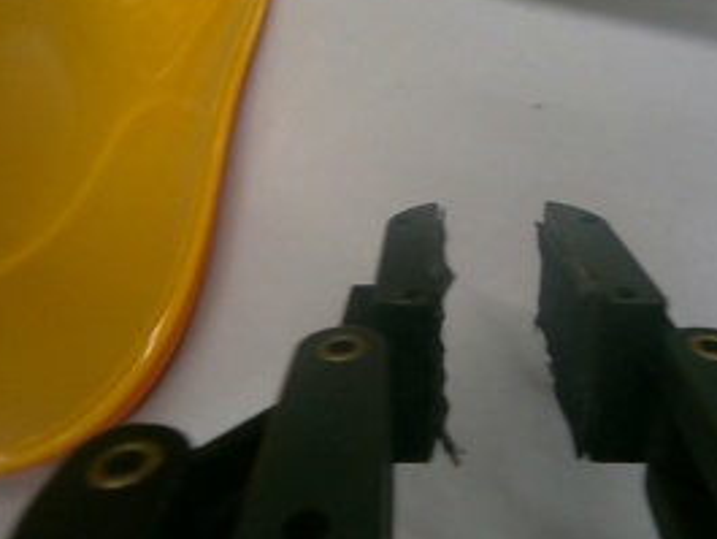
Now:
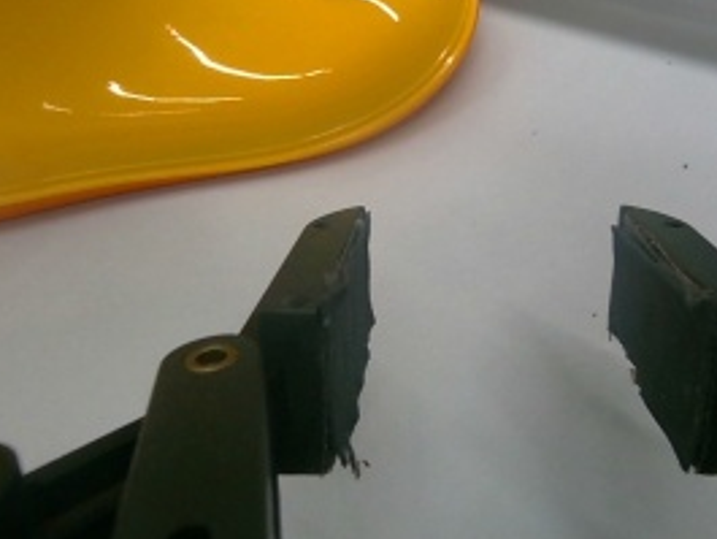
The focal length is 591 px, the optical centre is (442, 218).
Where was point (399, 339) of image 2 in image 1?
[262, 292]
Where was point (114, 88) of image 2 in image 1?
moved
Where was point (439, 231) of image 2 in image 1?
[305, 186]
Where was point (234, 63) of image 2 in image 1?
moved
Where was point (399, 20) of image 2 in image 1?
moved
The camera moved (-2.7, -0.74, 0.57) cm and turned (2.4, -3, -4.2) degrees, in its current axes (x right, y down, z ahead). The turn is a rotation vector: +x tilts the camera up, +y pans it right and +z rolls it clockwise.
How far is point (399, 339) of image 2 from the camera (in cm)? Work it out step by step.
In image 1: (262, 292)
Lens distortion: small
Without the rotation = (262, 292) rotated by (-2.4, 3, 4.2) degrees = (289, 304)
Parallax in x = 289 - 399 = -110 px
Pixels from centre = 289 - 442 = -153 px
Depth = (focal length * move right - pixels from centre * move ahead) / parallax = (591 * (-2.7) - (-153) * 0.57) / (-110) = (-1595.7 - (-87.21)) / (-110) = -1508.49 / (-110) = 13.7 cm
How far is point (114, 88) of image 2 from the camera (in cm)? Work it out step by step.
In image 1: it moved, so can't triangulate
Depth: about 16.4 cm
